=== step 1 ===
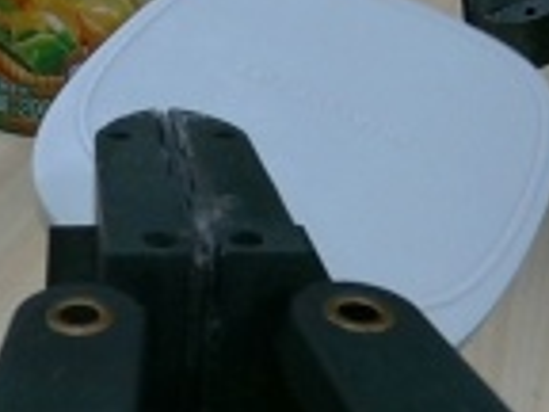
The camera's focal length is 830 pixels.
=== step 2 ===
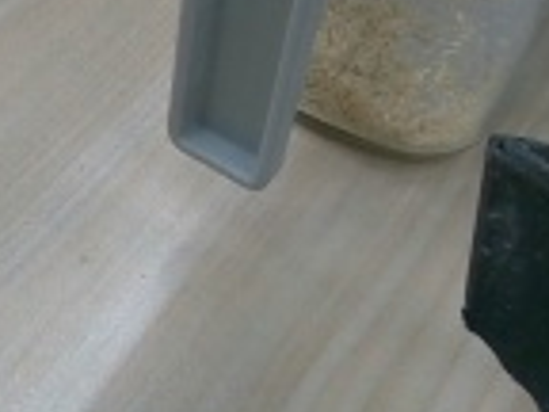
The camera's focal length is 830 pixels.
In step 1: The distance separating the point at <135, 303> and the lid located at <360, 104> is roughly 4.0 inches.
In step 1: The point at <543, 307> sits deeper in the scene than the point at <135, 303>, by 8.7 inches.
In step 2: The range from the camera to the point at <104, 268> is 6.5 inches.
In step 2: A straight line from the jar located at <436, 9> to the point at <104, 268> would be 3.1 inches long.
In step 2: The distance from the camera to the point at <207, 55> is 5.5 inches.
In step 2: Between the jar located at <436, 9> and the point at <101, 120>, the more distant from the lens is the point at <101, 120>.
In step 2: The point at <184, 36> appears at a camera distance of 5.5 inches.
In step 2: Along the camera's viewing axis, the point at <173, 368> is 6.1 inches out.
